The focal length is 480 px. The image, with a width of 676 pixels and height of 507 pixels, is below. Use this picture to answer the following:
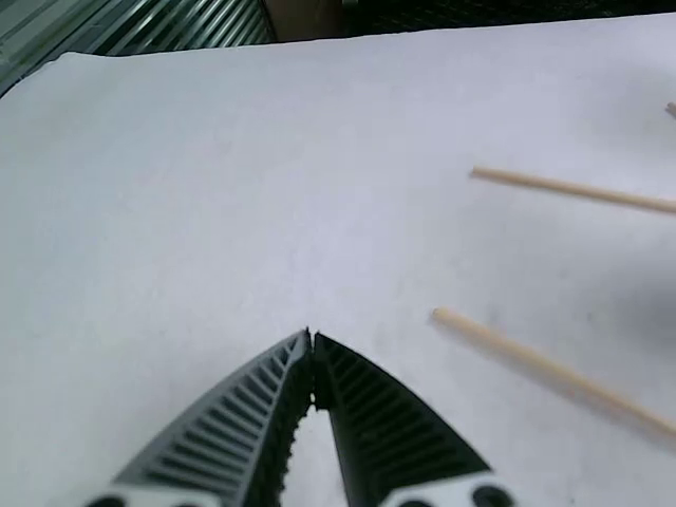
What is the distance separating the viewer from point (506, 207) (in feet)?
0.91

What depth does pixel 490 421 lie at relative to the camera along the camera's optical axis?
20.3 cm

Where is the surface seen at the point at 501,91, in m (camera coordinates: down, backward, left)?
(-0.119, -0.348, -0.118)

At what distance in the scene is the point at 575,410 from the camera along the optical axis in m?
0.20

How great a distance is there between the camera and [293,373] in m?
0.12

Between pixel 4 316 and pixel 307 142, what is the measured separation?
0.756ft

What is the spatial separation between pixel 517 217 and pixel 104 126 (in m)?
0.36

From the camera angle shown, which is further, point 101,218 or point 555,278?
point 101,218

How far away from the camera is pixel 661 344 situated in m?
0.21

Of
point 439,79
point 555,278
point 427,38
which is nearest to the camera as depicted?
point 555,278

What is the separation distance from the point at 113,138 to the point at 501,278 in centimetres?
34.2

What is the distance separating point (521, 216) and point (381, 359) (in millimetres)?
117

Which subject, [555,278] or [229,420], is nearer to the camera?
[229,420]

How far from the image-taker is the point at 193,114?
16.18 inches

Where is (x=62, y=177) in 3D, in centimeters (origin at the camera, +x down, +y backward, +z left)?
(-6.2, -39.0, 22.4)

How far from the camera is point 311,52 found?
1.447 feet

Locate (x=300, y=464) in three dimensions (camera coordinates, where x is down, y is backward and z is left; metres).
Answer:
(0.091, -0.208, 0.016)

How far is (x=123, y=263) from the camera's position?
0.31 metres

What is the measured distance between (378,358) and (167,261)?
154 mm

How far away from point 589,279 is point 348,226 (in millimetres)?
134

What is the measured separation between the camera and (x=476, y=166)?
0.30 metres

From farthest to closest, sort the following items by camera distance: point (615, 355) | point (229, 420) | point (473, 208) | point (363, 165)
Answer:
point (363, 165)
point (473, 208)
point (615, 355)
point (229, 420)

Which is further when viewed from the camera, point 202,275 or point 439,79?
point 439,79
